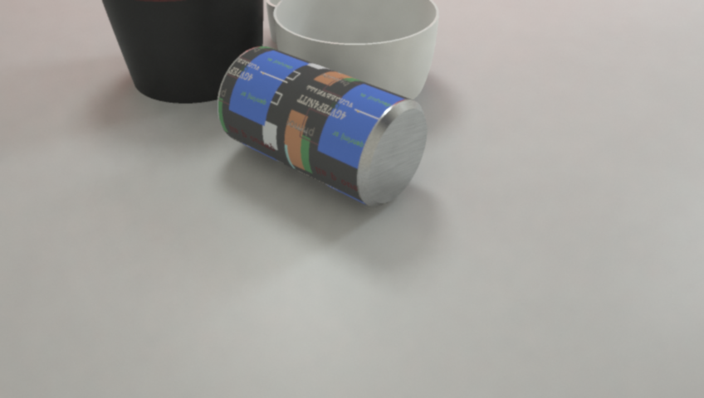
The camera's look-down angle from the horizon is 38 degrees.
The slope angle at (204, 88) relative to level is 83 degrees.
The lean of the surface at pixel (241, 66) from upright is 62 degrees.
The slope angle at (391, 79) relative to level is 84 degrees.
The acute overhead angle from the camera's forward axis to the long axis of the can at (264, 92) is 51 degrees.
